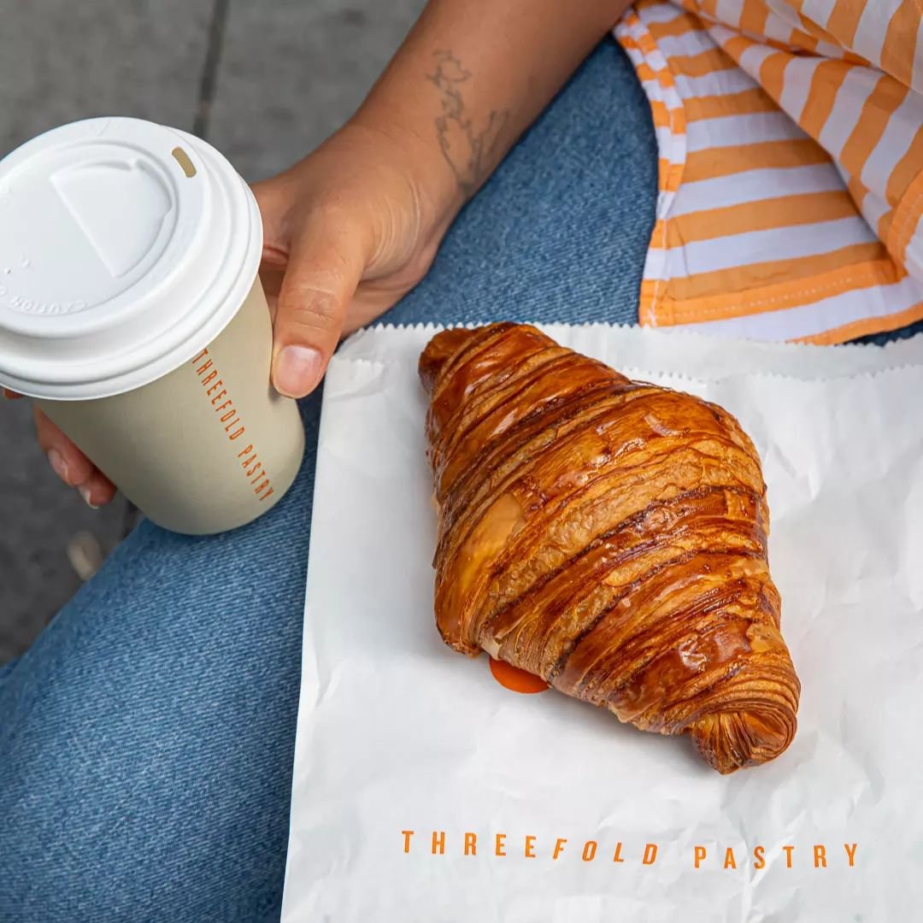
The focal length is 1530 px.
Question: Estimate the golden brown croissant at x=608, y=541's real width, not how big it looks in the image. No need to be exact.
Answer: 0.11 m

Question: Camera distance of the golden brown croissant at x=608, y=541? No need to be exact.
Answer: 0.46 m

Question: Compute the real length of the golden brown croissant at x=608, y=541. No need to be exact.
Answer: 0.16 m

